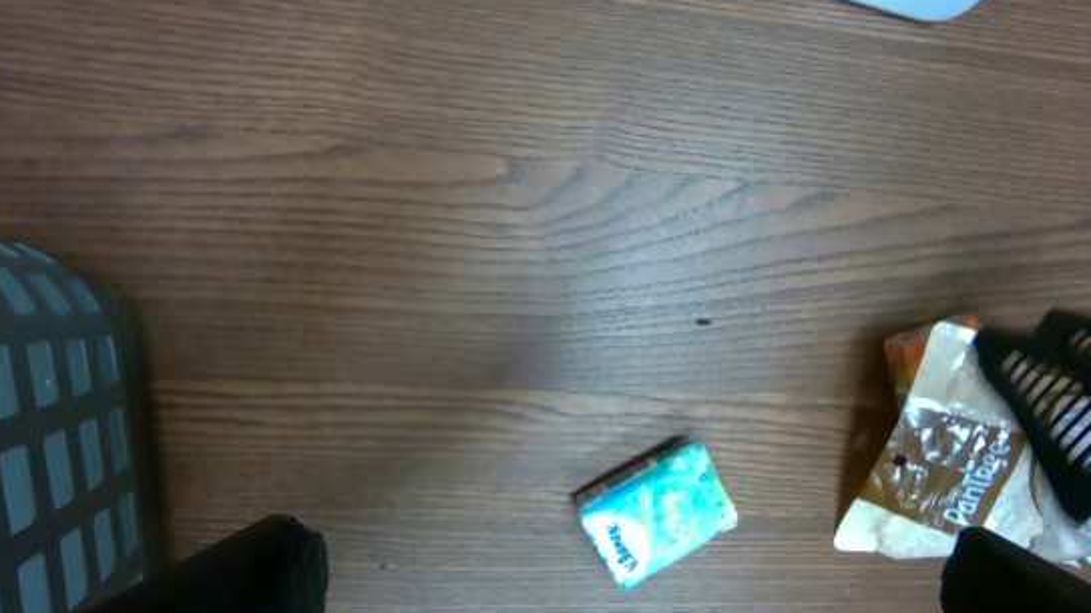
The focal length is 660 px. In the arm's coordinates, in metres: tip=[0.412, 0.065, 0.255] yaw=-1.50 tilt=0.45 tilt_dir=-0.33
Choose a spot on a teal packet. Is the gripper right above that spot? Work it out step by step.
Teal packet: at (658, 507)
Going straight down, the gripper lands at: (536, 367)
Error right in the picture ~ 0.062 m
Error up in the picture ~ -0.071 m
Picture right, in the arm's axes = (cos(yaw), sin(yaw)) = (cos(-1.50), sin(-1.50)) = (0.071, -0.997)
Picture up, in the arm's axes = (-sin(yaw), cos(yaw)) = (0.997, 0.071)
Move = error right * picture right + error up * picture up = 0.062 * (0.071, -0.997) + (-0.071) * (0.997, 0.071) = (-0.066, -0.067) m
Goal = tip + move = (0.412, 0.065) + (-0.066, -0.067) = (0.346, -0.002) m
Length of the move = sqrt((-0.066)**2 + (-0.067)**2) = 0.094 m
Lined up (within 0.02 m)? 0.094 >= 0.02, so no
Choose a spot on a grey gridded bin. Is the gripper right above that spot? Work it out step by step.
Grey gridded bin: at (69, 495)
Going straight down, the gripper lands at: (536, 367)
Error right in the picture ~ -0.171 m
Error up in the picture ~ -0.035 m
Picture right, in the arm's axes = (cos(yaw), sin(yaw)) = (cos(-1.50), sin(-1.50)) = (0.071, -0.997)
Picture up, in the arm's axes = (-sin(yaw), cos(yaw)) = (0.997, 0.071)
Move = error right * picture right + error up * picture up = -0.171 * (0.071, -0.997) + (-0.035) * (0.997, 0.071) = (-0.047, 0.168) m
Goal = tip + move = (0.412, 0.065) + (-0.047, 0.168) = (0.365, 0.233) m
Length of the move = sqrt((-0.047)**2 + 0.168**2) = 0.174 m
Lined up (within 0.02 m)? 0.174 >= 0.02, so no
